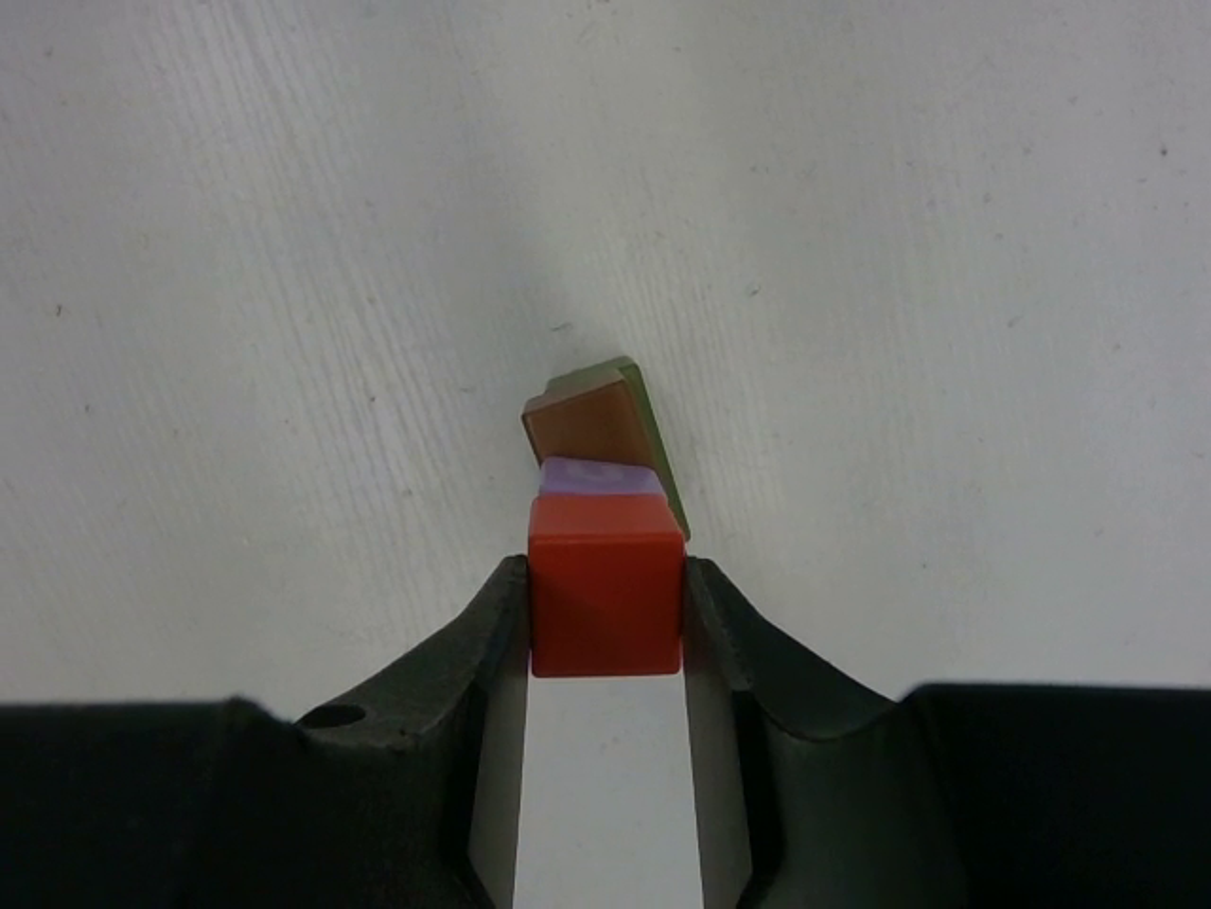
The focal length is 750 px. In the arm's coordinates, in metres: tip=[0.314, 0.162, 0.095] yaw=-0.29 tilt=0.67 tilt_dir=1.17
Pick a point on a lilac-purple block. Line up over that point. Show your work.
Lilac-purple block: pixel (600, 478)
Going straight down, the gripper lands at: (613, 555)
Gap right in the picture: about 0.000 m
Gap up in the picture: about 0.008 m
Picture right, in the arm's axes = (cos(yaw), sin(yaw)) = (cos(-0.29), sin(-0.29)) = (0.958, -0.286)
Picture up, in the arm's axes = (-sin(yaw), cos(yaw)) = (0.286, 0.958)
Move = gap right * picture right + gap up * picture up = 0.000 * (0.958, -0.286) + 0.008 * (0.286, 0.958) = (0.002, 0.008) m
Goal = tip + move = (0.314, 0.162) + (0.002, 0.008) = (0.316, 0.170) m
Length of the move = sqrt(0.002^2 + 0.008^2) = 0.008 m
Lined up before the move (within 0.02 m)? 0.008 < 0.02, so yes
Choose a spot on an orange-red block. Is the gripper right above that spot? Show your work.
Orange-red block: pixel (604, 601)
Going straight down, the gripper lands at: (613, 555)
Gap right in the picture: about -0.002 m
Gap up in the picture: about -0.006 m
Picture right, in the arm's axes = (cos(yaw), sin(yaw)) = (cos(-0.29), sin(-0.29)) = (0.958, -0.286)
Picture up, in the arm's axes = (-sin(yaw), cos(yaw)) = (0.286, 0.958)
Move = gap right * picture right + gap up * picture up = -0.002 * (0.958, -0.286) + (-0.006) * (0.286, 0.958) = (-0.004, -0.005) m
Goal = tip + move = (0.314, 0.162) + (-0.004, -0.005) = (0.310, 0.157) m
Length of the move = sqrt((-0.004)^2 + (-0.005)^2) = 0.006 m
Lined up (within 0.02 m)? 0.006 < 0.02, so yes
